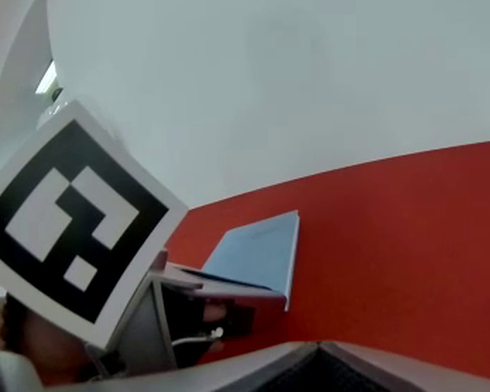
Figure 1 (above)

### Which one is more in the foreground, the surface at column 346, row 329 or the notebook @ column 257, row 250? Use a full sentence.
Weighing the surface at column 346, row 329 against the notebook @ column 257, row 250 for camera distance, the nearer is the surface at column 346, row 329.

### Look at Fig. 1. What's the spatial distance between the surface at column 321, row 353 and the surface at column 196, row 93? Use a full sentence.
The surface at column 196, row 93 lies at a distance from the surface at column 321, row 353 of about 747 mm.

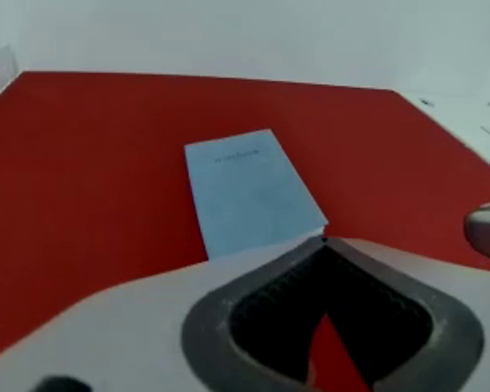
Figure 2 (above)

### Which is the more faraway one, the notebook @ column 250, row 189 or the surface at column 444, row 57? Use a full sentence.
Of the notebook @ column 250, row 189 and the surface at column 444, row 57, the camera is farther from the surface at column 444, row 57.

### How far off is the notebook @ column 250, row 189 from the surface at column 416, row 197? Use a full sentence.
The distance from the surface at column 416, row 197 to the notebook @ column 250, row 189 is 302 mm.

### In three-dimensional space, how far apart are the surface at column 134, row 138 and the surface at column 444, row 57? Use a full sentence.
The actual distance between the surface at column 134, row 138 and the surface at column 444, row 57 is close to 1112 mm.

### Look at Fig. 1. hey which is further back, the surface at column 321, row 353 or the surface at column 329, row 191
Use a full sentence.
Ranking the surface at column 321, row 353 and the surface at column 329, row 191 by depth, the farther comes out as the surface at column 329, row 191.

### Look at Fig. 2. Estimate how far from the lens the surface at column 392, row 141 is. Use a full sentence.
From the lens, the surface at column 392, row 141 is about 520 mm away.

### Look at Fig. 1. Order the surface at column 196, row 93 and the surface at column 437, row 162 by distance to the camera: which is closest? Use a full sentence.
From the camera's viewpoint, the closer of the surface at column 196, row 93 and the surface at column 437, row 162 is the surface at column 437, row 162.

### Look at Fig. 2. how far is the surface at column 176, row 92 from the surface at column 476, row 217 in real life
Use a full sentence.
The surface at column 476, row 217 and the surface at column 176, row 92 sit about 600 mm from each other.

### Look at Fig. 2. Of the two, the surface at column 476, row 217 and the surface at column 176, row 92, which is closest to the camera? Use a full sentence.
Checking the surface at column 476, row 217 against the surface at column 176, row 92, the one with less depth is the surface at column 476, row 217.

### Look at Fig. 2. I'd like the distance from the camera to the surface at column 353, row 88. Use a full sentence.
The camera's distance to the surface at column 353, row 88 comes out to 722 mm.

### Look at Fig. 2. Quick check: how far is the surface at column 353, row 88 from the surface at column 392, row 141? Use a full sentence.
The surface at column 392, row 141 lies at a distance from the surface at column 353, row 88 of about 309 mm.

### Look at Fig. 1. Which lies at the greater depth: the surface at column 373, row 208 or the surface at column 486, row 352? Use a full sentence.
Between the surface at column 373, row 208 and the surface at column 486, row 352, the more distant from the lens is the surface at column 373, row 208.

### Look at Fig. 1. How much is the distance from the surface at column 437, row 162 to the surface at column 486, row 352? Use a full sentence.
A string stretched from the surface at column 437, row 162 to the surface at column 486, row 352 would measure 459 mm.

